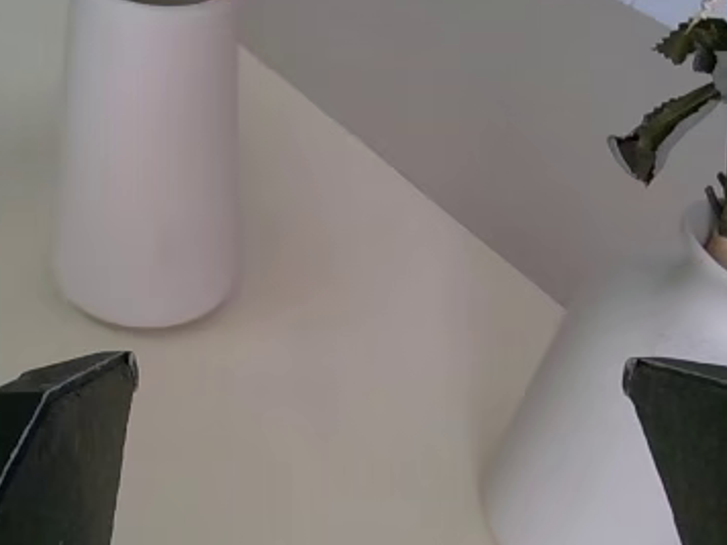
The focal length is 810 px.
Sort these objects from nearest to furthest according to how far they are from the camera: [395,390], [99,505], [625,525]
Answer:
[99,505] → [625,525] → [395,390]

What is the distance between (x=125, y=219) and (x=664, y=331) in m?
0.20

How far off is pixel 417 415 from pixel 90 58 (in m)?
0.19

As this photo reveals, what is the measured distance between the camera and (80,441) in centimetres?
8.0

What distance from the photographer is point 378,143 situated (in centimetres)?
50.5

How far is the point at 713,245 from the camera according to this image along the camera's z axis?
0.24m

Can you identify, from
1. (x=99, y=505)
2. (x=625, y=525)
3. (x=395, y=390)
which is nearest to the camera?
(x=99, y=505)

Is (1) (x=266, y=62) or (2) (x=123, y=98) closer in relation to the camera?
(2) (x=123, y=98)

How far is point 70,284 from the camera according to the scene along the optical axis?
1.089 feet

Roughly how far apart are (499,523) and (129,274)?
0.565ft

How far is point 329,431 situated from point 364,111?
268mm

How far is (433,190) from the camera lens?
480 mm

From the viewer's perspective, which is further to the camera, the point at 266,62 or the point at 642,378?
the point at 266,62

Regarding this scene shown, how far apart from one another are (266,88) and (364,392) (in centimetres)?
25.6

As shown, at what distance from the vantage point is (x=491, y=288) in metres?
0.42

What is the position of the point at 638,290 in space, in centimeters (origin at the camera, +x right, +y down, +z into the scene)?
(8.1, 0.6, 24.3)

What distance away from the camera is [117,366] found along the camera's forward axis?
9.5cm

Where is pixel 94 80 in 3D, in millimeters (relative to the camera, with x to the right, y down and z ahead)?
(-94, -67, 279)

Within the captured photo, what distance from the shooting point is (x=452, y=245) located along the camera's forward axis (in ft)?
1.46

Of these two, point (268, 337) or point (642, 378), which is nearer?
point (642, 378)

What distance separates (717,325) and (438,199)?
0.26m

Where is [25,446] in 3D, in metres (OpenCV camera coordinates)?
(-0.029, 0.015, 0.067)

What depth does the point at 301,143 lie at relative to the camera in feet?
1.59
